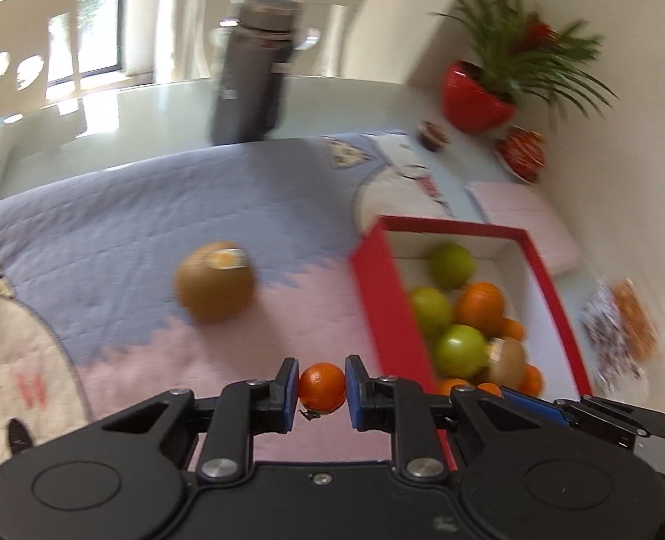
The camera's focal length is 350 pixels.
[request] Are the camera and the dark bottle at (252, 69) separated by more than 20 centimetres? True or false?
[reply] true
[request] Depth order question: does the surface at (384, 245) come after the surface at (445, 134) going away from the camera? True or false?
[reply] false
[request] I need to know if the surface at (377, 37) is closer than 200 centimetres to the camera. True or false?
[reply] true
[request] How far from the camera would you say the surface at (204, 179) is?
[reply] 33 centimetres
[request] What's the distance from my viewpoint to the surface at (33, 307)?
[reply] 21 centimetres
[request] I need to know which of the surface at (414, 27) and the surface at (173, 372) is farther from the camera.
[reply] the surface at (414, 27)
